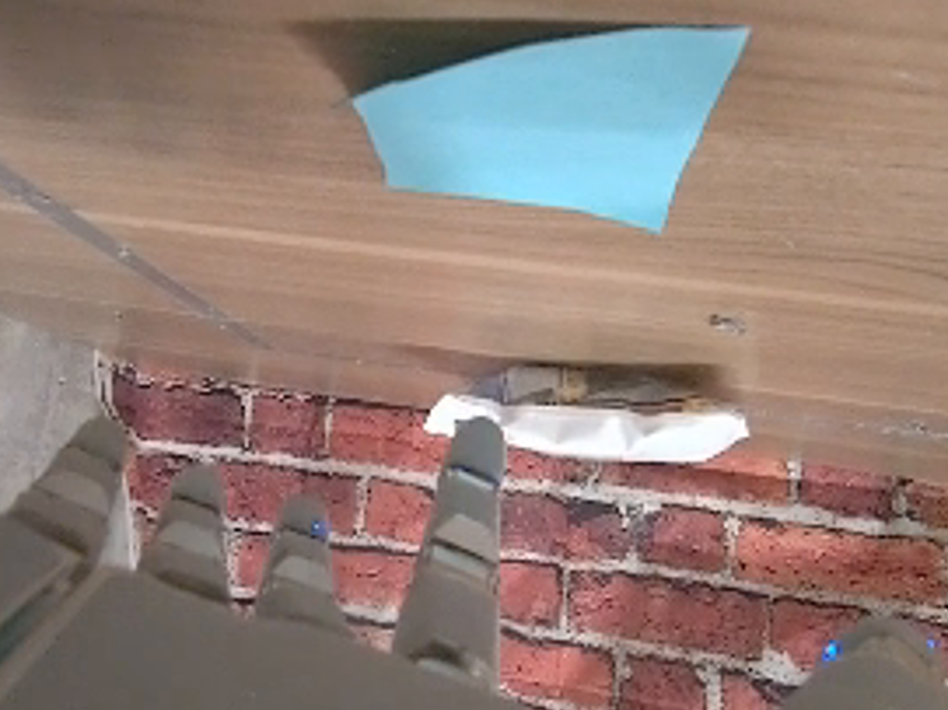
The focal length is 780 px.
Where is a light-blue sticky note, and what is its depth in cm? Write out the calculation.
Pixel: (557, 124)
Opposite edges: (369, 129), (701, 129)
Span in the image = 701 - 369 = 332 px
True span ~ 7.2 cm
Distance from the camera = focal length * true span / span in the image = 780 * 7.2 / 332 = 16.9 cm
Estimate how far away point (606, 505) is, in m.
0.801
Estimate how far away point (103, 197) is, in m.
0.279
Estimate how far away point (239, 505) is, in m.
0.865
